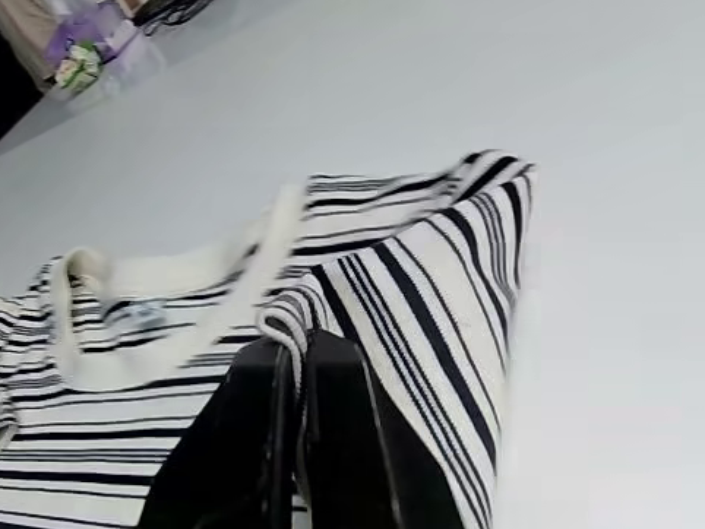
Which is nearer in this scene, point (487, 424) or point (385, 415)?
point (385, 415)

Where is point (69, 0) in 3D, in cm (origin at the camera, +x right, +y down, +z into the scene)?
(-44.6, -41.5, 70.6)

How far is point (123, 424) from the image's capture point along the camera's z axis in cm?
16.2

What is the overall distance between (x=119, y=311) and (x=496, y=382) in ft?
0.578

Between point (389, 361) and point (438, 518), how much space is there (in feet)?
0.238

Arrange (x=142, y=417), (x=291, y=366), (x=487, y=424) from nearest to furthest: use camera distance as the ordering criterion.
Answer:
(x=291, y=366) < (x=487, y=424) < (x=142, y=417)

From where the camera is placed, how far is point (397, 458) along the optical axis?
6.1 cm

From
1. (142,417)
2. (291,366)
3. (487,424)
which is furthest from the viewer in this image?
(142,417)

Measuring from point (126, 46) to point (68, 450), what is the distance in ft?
2.487

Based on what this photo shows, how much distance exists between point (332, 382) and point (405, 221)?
4.30 inches

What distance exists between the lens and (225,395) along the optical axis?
6.9 cm

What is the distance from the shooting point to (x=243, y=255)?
20.3 cm

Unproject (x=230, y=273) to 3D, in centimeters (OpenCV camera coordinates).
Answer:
(-5.6, 0.4, 19.9)

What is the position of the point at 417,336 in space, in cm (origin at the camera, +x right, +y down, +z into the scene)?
(1.9, 2.1, 13.1)

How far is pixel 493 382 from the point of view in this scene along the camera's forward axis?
122 mm

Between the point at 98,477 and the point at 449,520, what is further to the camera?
the point at 98,477

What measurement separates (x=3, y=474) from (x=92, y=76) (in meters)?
0.675

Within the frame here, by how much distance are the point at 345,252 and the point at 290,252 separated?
27 mm

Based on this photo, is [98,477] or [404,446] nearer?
[404,446]

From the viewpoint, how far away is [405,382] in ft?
0.405

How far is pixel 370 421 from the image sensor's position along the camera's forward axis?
6.5 centimetres

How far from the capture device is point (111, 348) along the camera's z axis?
0.192 m

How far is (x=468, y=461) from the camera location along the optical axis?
4.39 inches
